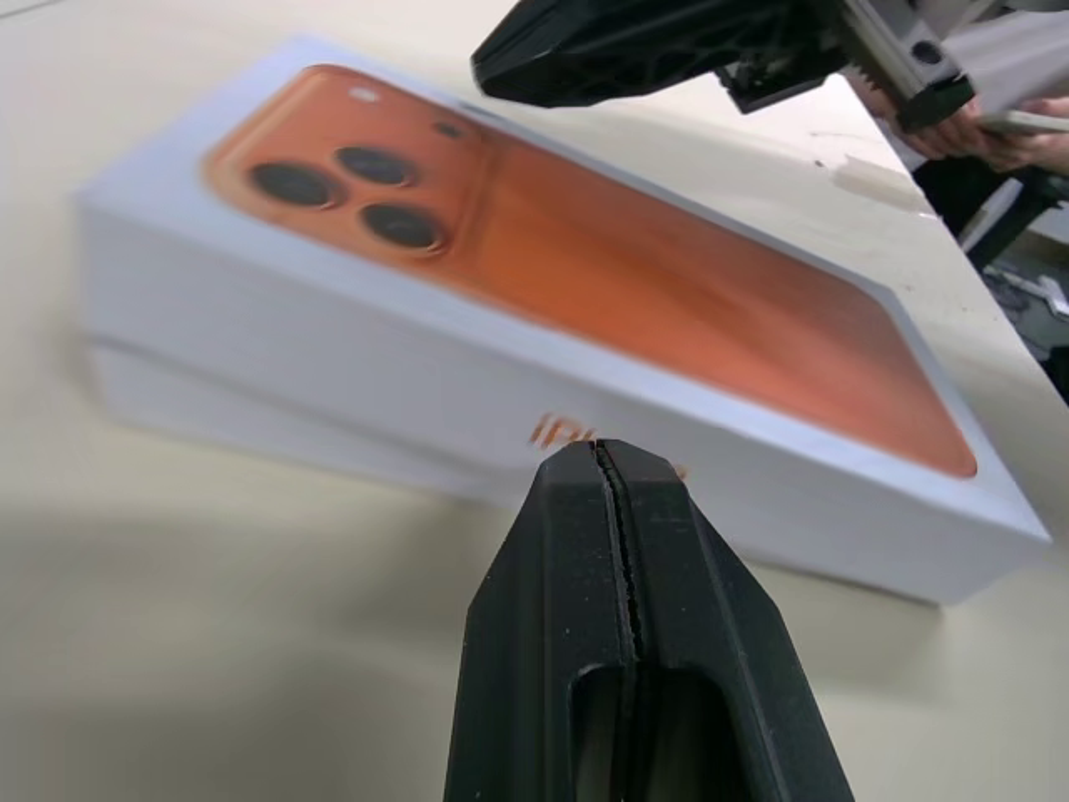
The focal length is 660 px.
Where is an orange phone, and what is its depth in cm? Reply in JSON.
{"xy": [351, 162], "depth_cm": 12.3}
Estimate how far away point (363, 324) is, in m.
0.101
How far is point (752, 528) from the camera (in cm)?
12.9
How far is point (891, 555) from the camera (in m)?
0.135
